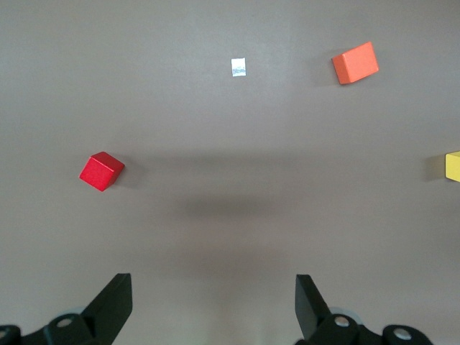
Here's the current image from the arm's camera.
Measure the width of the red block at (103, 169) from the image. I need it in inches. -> 2.1
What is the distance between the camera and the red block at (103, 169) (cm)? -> 49.0
